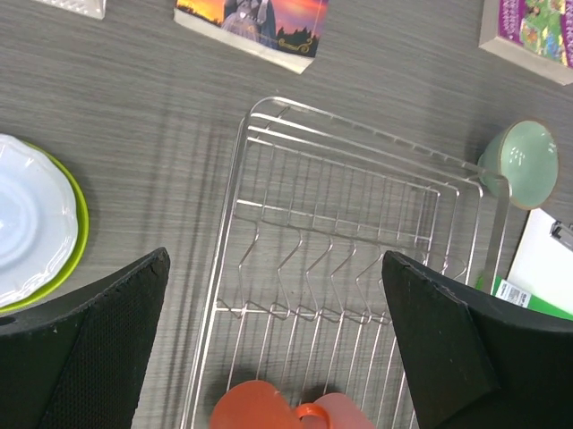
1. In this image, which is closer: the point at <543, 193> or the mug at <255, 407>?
mug at <255, 407>
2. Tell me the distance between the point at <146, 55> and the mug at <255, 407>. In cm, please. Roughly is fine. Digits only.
36
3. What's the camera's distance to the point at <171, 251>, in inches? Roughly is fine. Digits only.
14
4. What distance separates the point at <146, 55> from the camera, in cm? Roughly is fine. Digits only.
35
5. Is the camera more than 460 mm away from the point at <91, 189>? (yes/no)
no
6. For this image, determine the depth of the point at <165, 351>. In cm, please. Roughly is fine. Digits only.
36
